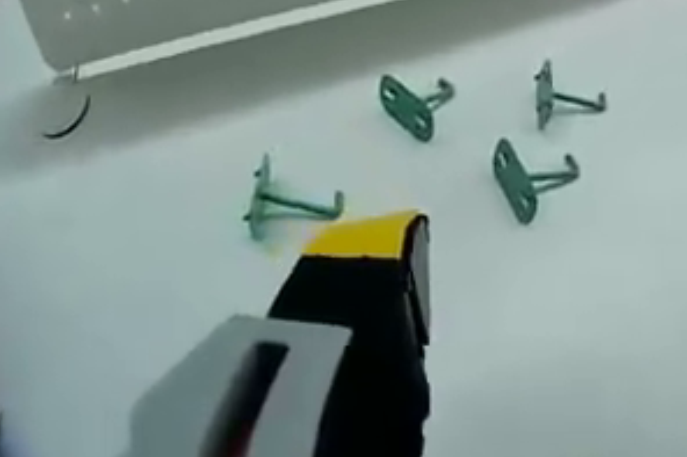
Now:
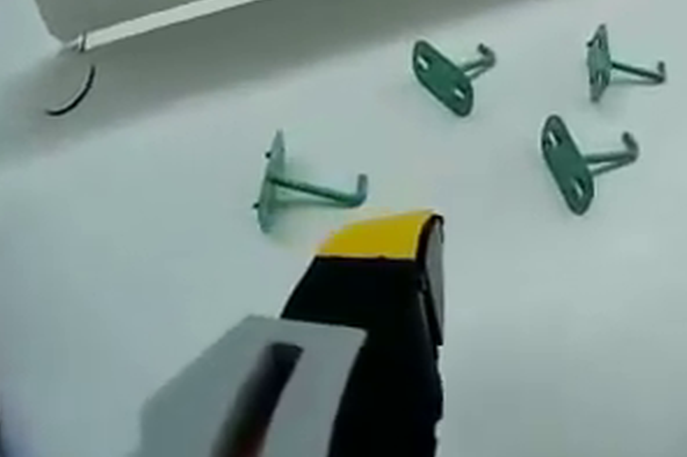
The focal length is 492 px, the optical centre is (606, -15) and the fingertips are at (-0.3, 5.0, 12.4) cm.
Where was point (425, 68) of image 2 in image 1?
[392, 99]
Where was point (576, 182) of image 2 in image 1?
[523, 197]
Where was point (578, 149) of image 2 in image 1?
[524, 168]
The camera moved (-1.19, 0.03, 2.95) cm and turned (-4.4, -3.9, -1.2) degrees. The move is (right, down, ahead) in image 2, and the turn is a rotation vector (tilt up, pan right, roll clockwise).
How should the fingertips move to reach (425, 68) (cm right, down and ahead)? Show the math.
Same point in image 1: (392, 99)
Lens distortion: too large to triangulate
Depth ≈ 22.6 cm
Right of the camera ≈ -8.8 cm
Down from the camera ≈ 4.0 cm
Offset = (right, down, depth) - fingertips = (-8.8, 4.0, 22.6) - (-0.3, 5.0, 12.4) = (-8.5, -1.0, 10.2) cm
Between the fingers? no
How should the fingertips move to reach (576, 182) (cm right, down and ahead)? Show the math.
Same point in image 1: (523, 197)
Lens distortion: too large to triangulate
Depth ≈ 18.6 cm
Right of the camera ≈ -1.2 cm
Down from the camera ≈ 7.9 cm
Offset = (right, down, depth) - fingertips = (-1.2, 7.9, 18.6) - (-0.3, 5.0, 12.4) = (-0.9, 2.9, 6.2) cm
Between the fingers? no
